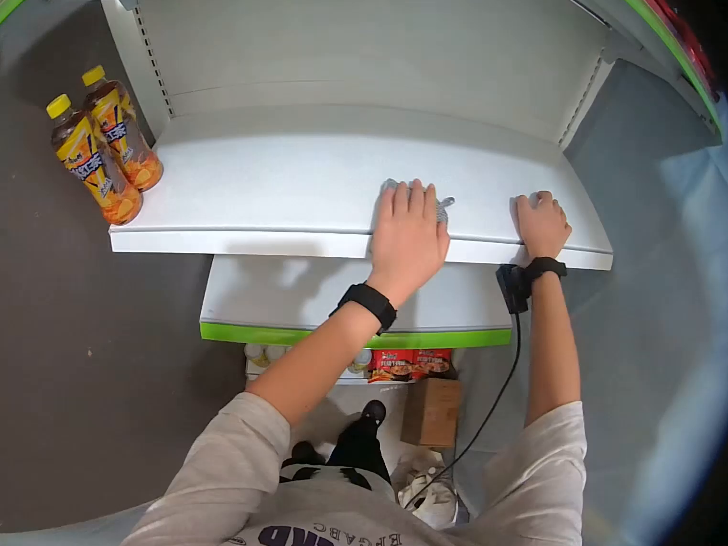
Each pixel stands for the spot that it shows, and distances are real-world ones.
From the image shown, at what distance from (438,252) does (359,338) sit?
0.449 ft

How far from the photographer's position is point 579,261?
1.629ft

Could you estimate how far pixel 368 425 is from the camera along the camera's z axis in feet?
4.161

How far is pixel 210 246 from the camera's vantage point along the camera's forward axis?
1.137ft

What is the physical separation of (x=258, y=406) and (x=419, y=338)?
582mm

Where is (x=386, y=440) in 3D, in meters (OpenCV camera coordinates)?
(0.140, 0.789, 1.236)

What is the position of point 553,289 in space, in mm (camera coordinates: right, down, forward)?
(236, 22, 307)

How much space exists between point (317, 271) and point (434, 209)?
48.3 centimetres

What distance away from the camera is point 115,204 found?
28.3 centimetres

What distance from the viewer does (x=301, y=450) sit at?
1.258 meters

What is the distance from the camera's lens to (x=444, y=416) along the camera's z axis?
1.072 metres

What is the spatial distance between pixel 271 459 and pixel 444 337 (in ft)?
2.065

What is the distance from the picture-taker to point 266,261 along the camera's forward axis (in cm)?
77.0

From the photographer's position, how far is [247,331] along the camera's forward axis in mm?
718

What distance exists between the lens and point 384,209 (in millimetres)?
350

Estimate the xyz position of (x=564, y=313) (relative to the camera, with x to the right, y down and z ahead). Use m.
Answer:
(0.241, 0.048, 0.286)
